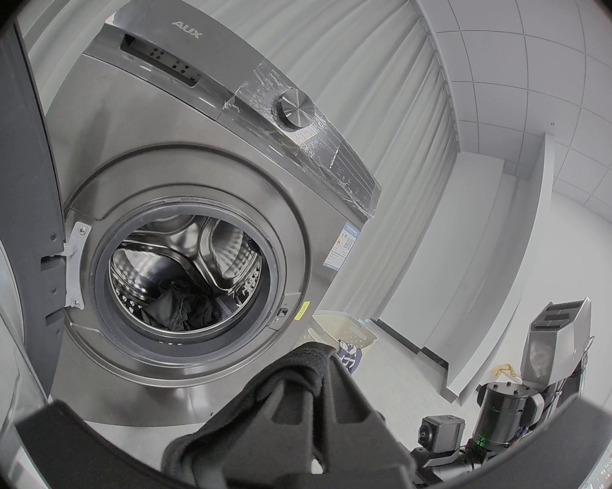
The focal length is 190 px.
Comparing point (x=221, y=123) and point (x=207, y=235), the more distant object is point (x=207, y=235).
Point (x=207, y=235) and point (x=337, y=317) sit about 76.6 centimetres from each other.
From the viewpoint of this photo, point (x=382, y=95) is 97.8 centimetres away.
The distance separating point (x=221, y=123) and point (x=357, y=227) is roughly 34.5 centimetres.
Comparing point (x=337, y=317) and point (x=357, y=227), the smaller distance from the camera belongs to point (x=357, y=227).
Point (x=365, y=85) and point (x=363, y=130) are 28.2 centimetres apart.
